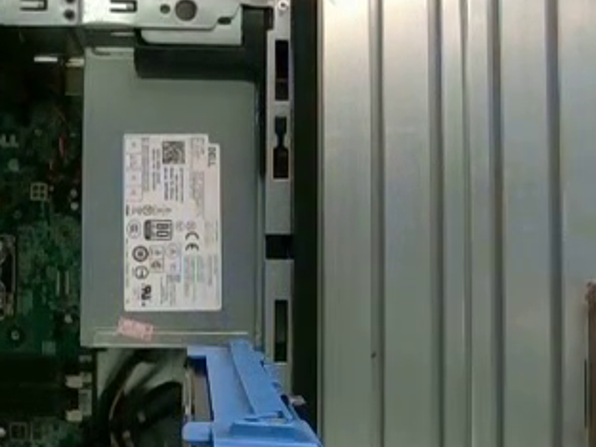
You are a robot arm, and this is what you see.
**Is it the spot at pixel [123, 318] or the spot at pixel [130, 365] that's farther from the camera?**
It would be the spot at pixel [130, 365].

**Is distance camera to the spot at pixel [117, 398] smaller than 30 cm? (yes/no)**
no

**Quick one: depth of the spot at pixel [23, 186]?**
Maybe 44.8 cm.

**Going by depth from the camera, is the spot at pixel [195, 107] the nearer one relative to the spot at pixel [400, 404]? (yes/no)**
yes

**How far from the camera would you say the spot at pixel [545, 159] is?**
That's 52.4 cm.

**For the log: distance between the spot at pixel [195, 107] and the spot at pixel [23, 186]?**
roughly 17.2 cm

**Length of the straight line joining the spot at pixel [130, 365] and the spot at pixel [545, 159]?**
roughly 30.2 cm

